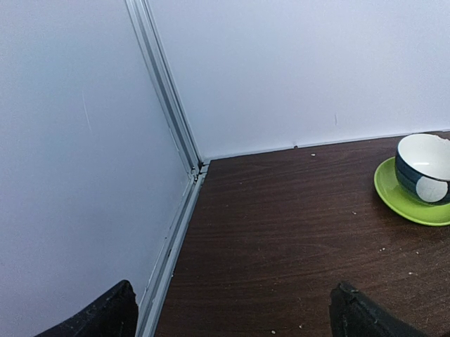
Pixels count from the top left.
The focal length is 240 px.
What distance is the green saucer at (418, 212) from the robot's fingertips? Tell me briefly.
Distance from the fingertips to the green saucer: 0.276 m.

